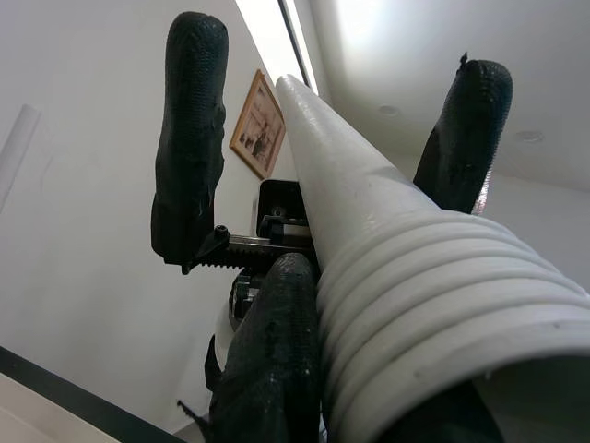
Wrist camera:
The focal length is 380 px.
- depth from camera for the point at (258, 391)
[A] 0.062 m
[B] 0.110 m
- A
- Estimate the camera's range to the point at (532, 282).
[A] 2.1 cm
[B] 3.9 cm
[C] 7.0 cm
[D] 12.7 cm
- C
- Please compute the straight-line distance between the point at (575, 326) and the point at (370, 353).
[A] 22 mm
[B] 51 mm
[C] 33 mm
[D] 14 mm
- C
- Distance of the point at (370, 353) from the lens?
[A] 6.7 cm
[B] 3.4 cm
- A
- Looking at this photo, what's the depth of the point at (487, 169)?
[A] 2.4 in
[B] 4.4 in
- B
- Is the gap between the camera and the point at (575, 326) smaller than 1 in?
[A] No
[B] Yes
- A
